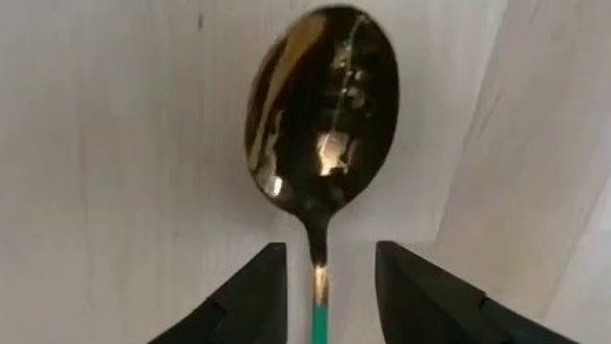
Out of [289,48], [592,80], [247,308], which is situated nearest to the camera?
[247,308]

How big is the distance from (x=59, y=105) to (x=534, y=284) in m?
0.148

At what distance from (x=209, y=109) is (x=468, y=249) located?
0.087 m

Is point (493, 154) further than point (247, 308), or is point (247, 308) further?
point (493, 154)

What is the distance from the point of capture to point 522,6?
11.1 centimetres

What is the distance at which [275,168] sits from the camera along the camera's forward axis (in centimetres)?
10.4

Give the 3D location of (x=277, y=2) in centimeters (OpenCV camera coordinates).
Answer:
(-0.6, -3.7, 10.0)

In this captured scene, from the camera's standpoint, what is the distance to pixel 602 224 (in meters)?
0.143

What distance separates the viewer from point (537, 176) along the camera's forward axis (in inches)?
5.16

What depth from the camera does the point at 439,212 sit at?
0.424ft

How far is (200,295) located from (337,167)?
0.179ft

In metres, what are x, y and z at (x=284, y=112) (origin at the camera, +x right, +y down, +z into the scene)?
(-0.005, -0.013, 0.100)

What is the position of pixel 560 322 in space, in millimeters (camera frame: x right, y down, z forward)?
(89, 52, 156)

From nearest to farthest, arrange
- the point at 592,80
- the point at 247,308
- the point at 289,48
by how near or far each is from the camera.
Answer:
the point at 247,308 < the point at 289,48 < the point at 592,80

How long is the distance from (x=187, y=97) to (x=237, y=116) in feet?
0.040

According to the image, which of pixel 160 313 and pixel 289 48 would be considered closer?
pixel 289 48

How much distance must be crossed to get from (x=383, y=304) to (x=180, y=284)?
2.23 inches

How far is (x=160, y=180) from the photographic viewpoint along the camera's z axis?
11.0 cm

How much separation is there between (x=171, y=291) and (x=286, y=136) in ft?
0.184

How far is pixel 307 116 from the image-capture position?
0.101 meters

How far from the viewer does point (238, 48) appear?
0.102 metres

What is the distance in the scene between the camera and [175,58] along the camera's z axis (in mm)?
100

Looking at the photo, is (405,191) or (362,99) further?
(405,191)
